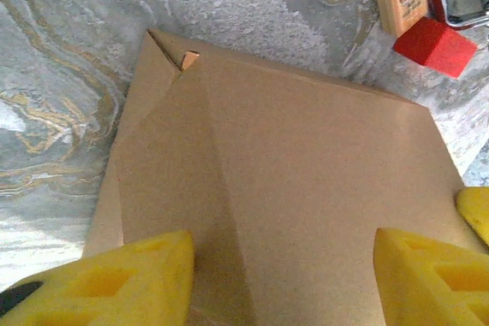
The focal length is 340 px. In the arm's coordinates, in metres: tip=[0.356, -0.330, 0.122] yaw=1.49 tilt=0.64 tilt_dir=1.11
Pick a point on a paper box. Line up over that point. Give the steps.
Paper box: pixel (283, 147)
Spot straight below the gripper: (272, 233)
Gap right in the picture ≈ 0.021 m
Gap up in the picture ≈ 0.004 m
Picture right, in the arm's axes = (cos(yaw), sin(yaw)) = (cos(1.49), sin(1.49)) = (0.081, 0.997)
Picture up, in the arm's axes = (-sin(yaw), cos(yaw)) = (-0.997, 0.081)
Move = gap right · picture right + gap up · picture up = 0.021 · (0.081, 0.997) + 0.004 · (-0.997, 0.081) = (-0.002, 0.021) m
Goal = tip + move = (0.356, -0.330) + (-0.002, 0.021) = (0.354, -0.309) m
Length of the move = √((-0.002)² + 0.021²) = 0.021 m
Lined up to begin with (within 0.02 m)? 0.021 ≥ 0.02, so no
